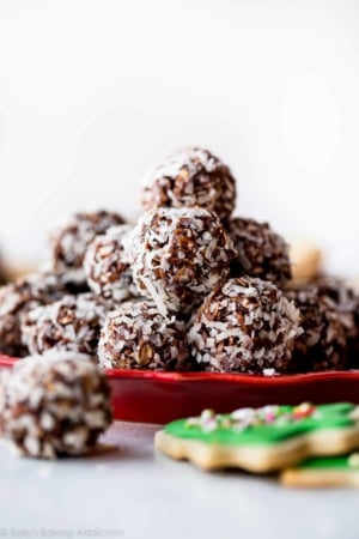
Q: Width of the chocolate energy ball near x=244, y=328 please. Use millimetres.
A: The chocolate energy ball near x=244, y=328 is approximately 35 mm in width.
